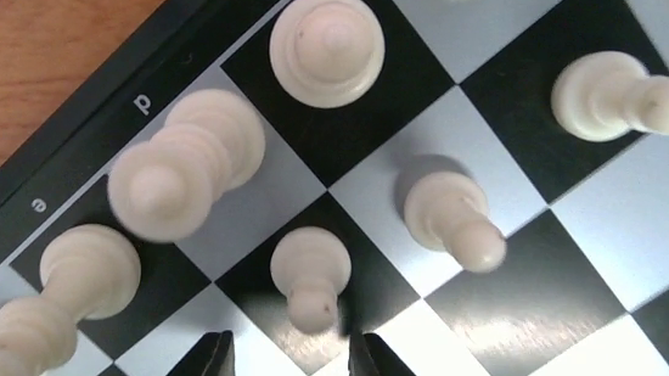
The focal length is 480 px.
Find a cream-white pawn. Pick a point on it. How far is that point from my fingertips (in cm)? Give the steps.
Where the fingertips would meet: pixel (293, 362), depth ≈ 9.5 cm
Cream-white pawn: pixel (606, 96), depth ≈ 7.9 cm
Forward = object depth − fingertip depth = 7.9 − 9.5 = -1.6 cm
Right of the fingertips ≈ 5.2 cm
Down from the fingertips ≈ -5.0 cm
Distance = √(forward² + right² + down²) = √((-1.6)² + 5.2² + (-5.0)²) = 7.4 cm
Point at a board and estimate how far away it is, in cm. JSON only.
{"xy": [552, 352], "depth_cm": 10.3}
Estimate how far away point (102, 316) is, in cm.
9.6
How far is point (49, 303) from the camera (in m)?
0.075
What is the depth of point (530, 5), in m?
0.084
